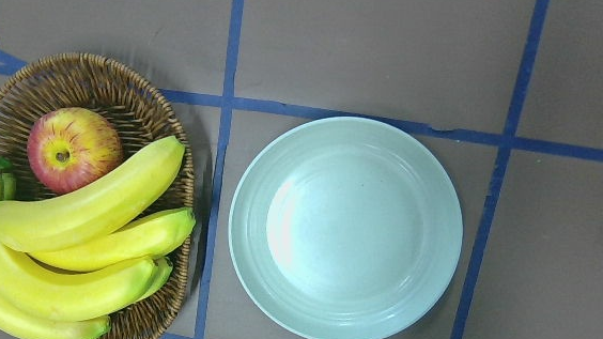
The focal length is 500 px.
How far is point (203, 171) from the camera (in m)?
0.46
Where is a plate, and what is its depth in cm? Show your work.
Location: (344, 226)
Edge pixels: (229, 230), (462, 230)
Size in the image = 462 - 229 = 233 px
True size ~ 19.6 cm
Depth = focal length * true size / size in the image = 500 * 19.6 / 233 = 42.1 cm
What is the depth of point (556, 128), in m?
0.40
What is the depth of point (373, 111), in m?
0.42
